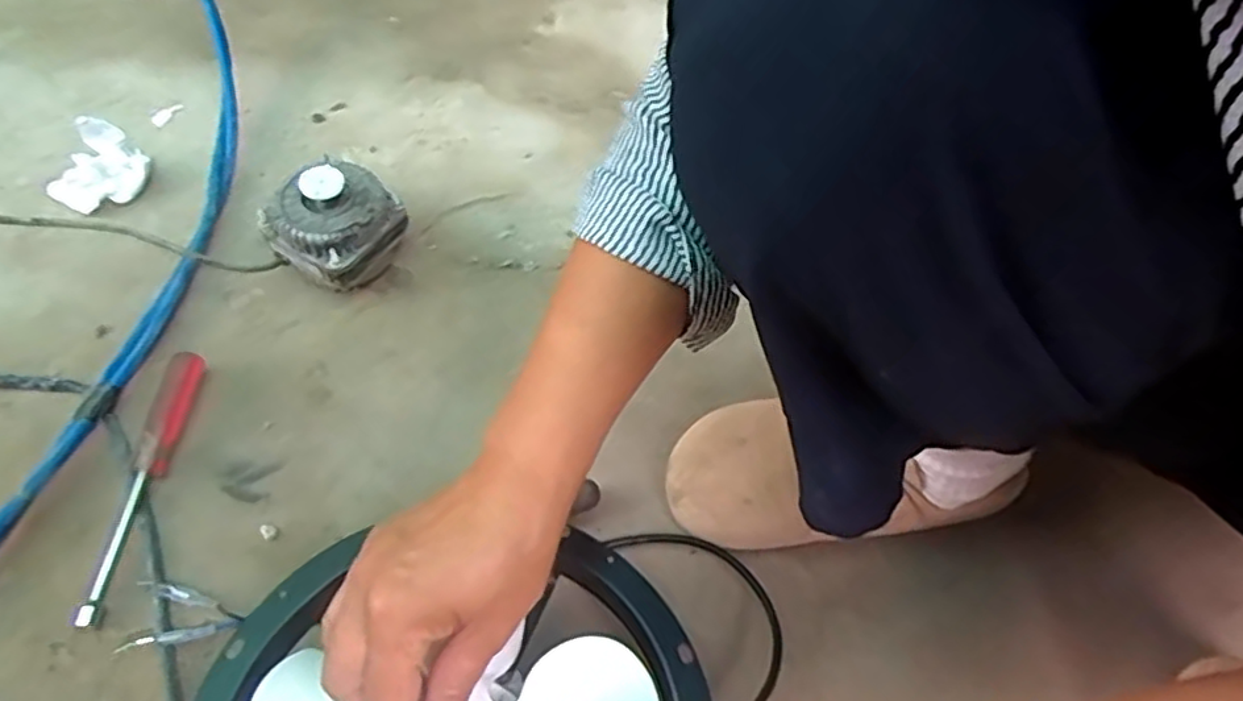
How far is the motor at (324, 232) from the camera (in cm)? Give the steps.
Opposite edges: (289, 178), (383, 272)
Physical size ≈ 10.0 cm
Size in the image = √((383 − 289)² + (272 − 178)²) = 133 px
Focal length ≈ 750 px
Depth = focal length × physical size ÷ size in the image = 750 × 10.0 ÷ 133 = 56.4 cm
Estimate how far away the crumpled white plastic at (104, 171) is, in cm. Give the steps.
Opposite edges: (119, 128), (82, 214)
Physical size ≈ 7.2 cm
Size in the image = √((119 − 82)² + (214 − 128)²) = 94 px
Depth = focal length × physical size ÷ size in the image = 750 × 7.2 ÷ 94 = 57.4 cm
